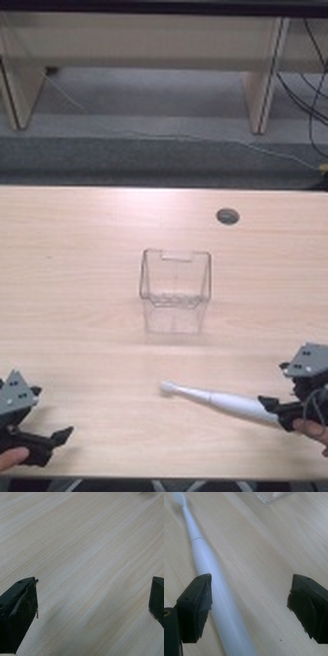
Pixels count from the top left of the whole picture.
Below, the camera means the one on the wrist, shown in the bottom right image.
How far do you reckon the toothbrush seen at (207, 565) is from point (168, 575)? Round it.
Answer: 2 inches
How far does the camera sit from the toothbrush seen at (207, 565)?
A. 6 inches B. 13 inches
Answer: A
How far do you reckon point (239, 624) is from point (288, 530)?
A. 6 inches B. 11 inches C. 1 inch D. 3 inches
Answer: A
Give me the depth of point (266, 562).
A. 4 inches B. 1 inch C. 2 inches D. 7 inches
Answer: D
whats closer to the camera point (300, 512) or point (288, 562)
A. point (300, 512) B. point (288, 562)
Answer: B
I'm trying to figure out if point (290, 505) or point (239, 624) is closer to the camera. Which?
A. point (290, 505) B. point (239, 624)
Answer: B
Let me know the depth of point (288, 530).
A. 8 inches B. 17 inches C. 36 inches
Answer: A
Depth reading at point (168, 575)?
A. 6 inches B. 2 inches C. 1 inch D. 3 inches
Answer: A
